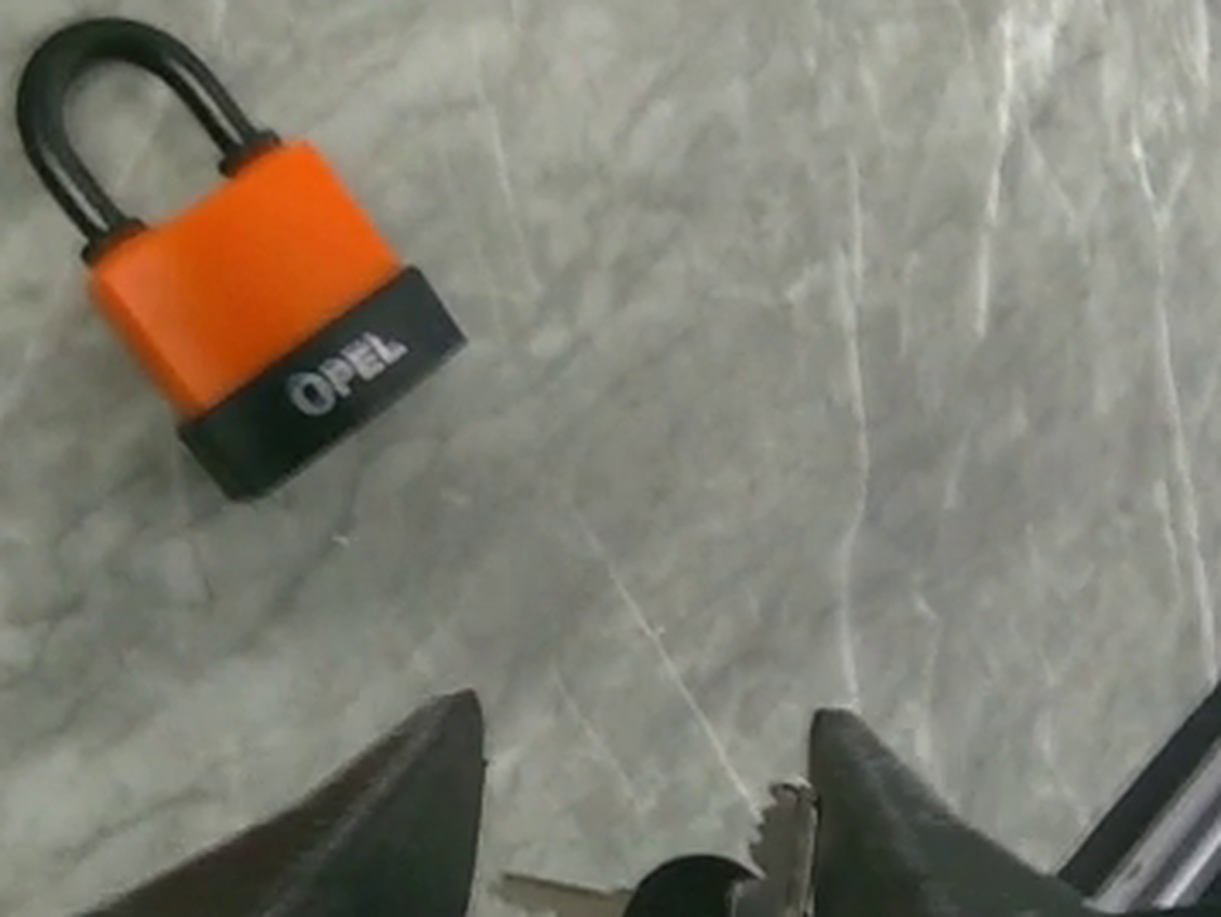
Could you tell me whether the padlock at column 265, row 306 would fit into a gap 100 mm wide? Yep
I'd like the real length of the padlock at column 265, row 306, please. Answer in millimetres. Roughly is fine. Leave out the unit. 74
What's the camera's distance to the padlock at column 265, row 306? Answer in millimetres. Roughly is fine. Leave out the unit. 206
